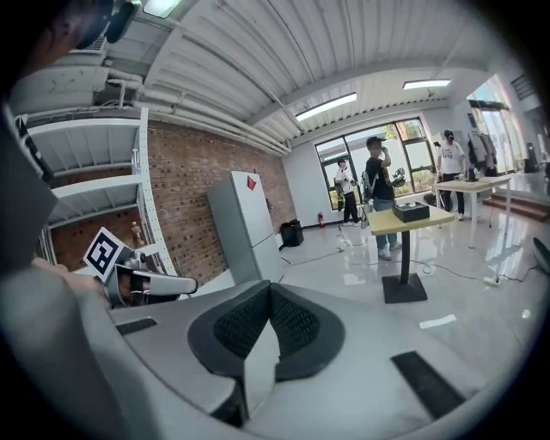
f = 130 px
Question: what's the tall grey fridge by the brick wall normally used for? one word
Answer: cooling

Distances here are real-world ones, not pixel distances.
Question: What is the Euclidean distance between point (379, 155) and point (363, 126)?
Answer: 2.84 m

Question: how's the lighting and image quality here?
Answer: bright room, fisheye distortion with dark corners

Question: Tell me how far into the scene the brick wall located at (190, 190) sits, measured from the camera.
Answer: 1.45 m

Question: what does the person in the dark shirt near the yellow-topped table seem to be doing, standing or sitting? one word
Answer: standing

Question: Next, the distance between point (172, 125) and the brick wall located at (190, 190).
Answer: 0.96 m

